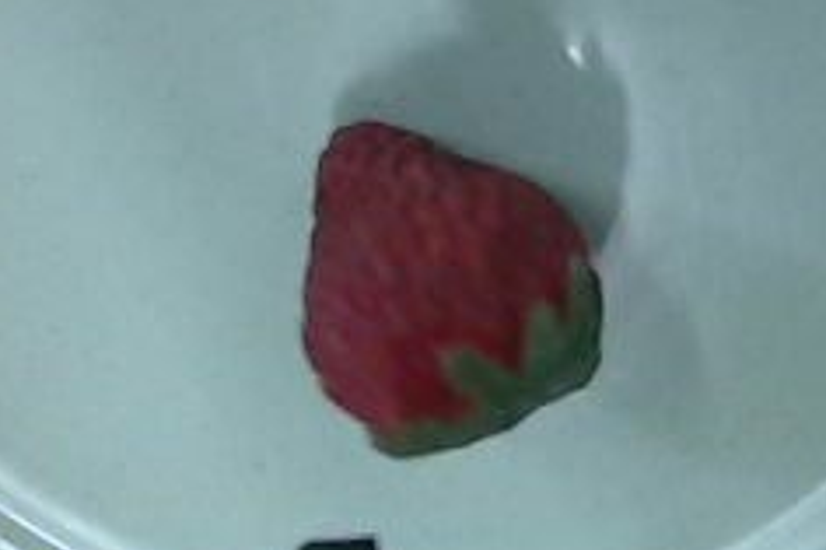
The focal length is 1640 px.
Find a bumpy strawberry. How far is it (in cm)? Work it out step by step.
Pixel: (446, 282)
Edge pixels: (453, 155), (453, 446)
Size in pixels = 446 - 155 = 291 px
Physical size ≈ 3.2 cm
Distance = focal length · physical size / size in pixels = 1640 · 3.2 / 291 = 18.0 cm
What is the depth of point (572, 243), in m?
0.18
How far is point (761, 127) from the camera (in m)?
0.18
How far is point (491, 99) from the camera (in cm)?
17.9
